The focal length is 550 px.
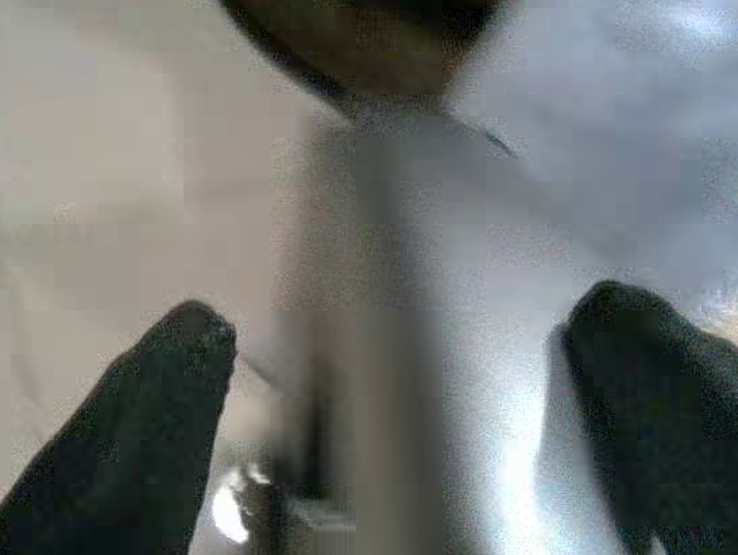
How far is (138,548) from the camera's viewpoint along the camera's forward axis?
0.06m

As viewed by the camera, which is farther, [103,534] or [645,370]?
[645,370]

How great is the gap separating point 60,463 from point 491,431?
6.2cm

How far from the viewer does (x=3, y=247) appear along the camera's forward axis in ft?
1.55

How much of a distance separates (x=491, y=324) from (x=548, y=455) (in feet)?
0.09

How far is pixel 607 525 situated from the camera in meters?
0.08

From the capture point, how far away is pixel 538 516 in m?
0.08

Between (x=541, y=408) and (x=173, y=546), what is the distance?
0.06 metres

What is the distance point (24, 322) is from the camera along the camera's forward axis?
455 millimetres

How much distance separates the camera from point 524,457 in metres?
0.09

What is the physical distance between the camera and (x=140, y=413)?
0.07m

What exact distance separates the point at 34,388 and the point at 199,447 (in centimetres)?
44.3

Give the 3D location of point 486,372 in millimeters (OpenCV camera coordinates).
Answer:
(21, 17, 97)

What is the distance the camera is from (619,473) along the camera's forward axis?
3.13 inches

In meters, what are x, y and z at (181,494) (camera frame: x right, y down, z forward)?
(-0.026, 0.030, 0.073)

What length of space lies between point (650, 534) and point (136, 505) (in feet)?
0.22

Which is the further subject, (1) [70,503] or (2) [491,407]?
(2) [491,407]

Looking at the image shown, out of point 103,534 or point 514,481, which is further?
point 514,481

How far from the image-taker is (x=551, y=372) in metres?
0.10

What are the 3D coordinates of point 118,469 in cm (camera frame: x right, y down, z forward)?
(-2.9, 2.2, 6.1)
